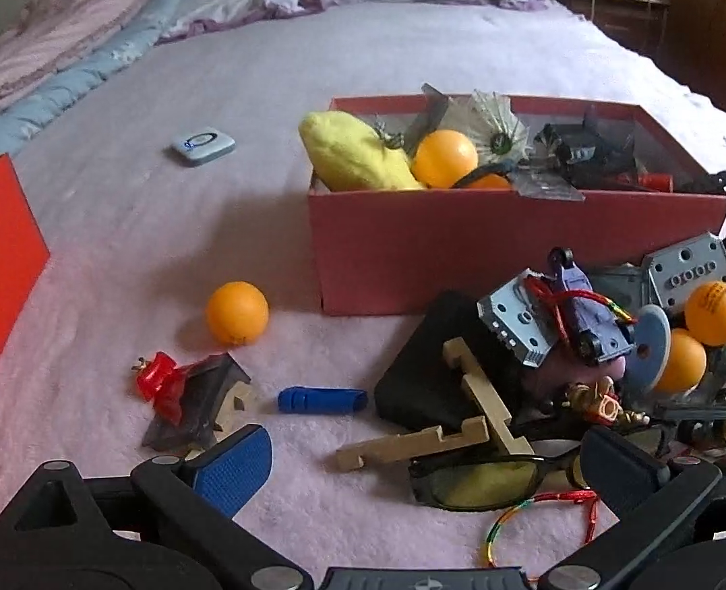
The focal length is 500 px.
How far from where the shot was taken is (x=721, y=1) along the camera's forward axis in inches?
49.88

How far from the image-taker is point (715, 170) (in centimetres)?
47.6

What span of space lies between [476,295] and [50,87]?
107.7 cm

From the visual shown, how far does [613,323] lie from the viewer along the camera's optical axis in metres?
0.238

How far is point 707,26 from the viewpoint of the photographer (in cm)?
138.2

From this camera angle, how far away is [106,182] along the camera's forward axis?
1.805ft

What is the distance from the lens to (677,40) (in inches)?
62.27

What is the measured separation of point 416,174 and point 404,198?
0.137ft

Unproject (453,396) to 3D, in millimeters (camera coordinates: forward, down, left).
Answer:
(253, 52, -46)

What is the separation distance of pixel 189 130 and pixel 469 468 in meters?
0.589

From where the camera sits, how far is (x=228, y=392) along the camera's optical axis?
282mm

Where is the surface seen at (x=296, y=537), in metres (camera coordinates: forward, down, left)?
(0.222, 0.115, 0.035)

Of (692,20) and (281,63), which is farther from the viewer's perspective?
(692,20)

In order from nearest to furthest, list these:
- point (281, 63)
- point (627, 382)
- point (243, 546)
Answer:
point (243, 546) → point (627, 382) → point (281, 63)

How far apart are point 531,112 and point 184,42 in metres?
1.197

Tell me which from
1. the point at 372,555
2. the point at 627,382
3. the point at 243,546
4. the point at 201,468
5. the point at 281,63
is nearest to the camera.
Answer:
the point at 243,546

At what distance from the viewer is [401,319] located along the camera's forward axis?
33.1cm

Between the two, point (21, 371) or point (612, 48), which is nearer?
point (21, 371)

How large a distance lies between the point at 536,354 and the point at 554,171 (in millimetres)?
117

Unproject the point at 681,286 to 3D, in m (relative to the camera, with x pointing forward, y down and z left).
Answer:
(0.277, -0.007, -0.203)

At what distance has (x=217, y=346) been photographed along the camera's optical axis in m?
0.323

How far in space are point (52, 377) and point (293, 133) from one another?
395mm

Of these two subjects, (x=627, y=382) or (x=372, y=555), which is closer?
(x=372, y=555)
